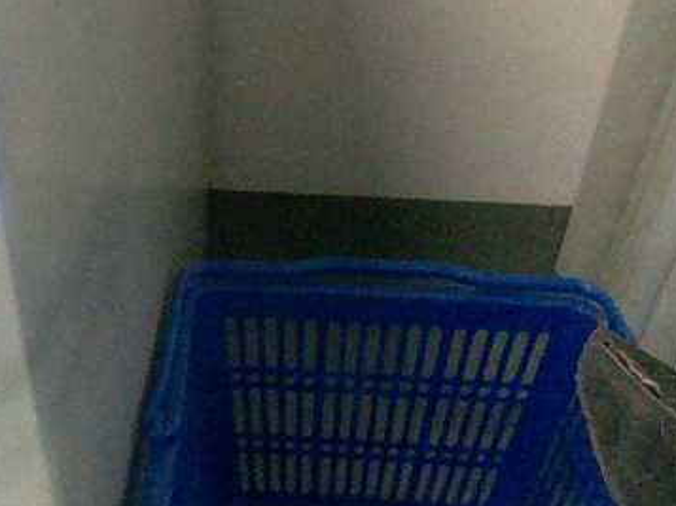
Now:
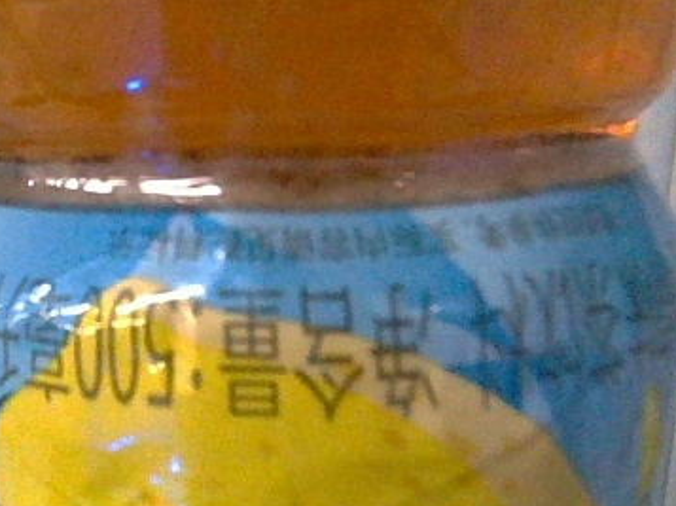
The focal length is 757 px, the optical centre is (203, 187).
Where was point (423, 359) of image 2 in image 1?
moved
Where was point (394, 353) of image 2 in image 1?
moved
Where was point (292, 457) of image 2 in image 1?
moved
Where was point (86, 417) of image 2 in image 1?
moved
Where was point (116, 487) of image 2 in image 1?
moved
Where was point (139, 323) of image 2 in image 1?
moved
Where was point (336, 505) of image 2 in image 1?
moved
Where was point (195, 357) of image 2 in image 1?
moved
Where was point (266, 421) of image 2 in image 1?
moved
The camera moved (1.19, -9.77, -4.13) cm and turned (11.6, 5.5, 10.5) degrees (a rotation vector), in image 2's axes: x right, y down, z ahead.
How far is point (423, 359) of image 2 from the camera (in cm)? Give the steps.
Same point in image 1: it moved, so can't triangulate
Depth by eye ≈ 8.7 cm
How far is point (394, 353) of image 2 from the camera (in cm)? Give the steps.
Same point in image 1: it moved, so can't triangulate
Depth by eye ≈ 8.2 cm
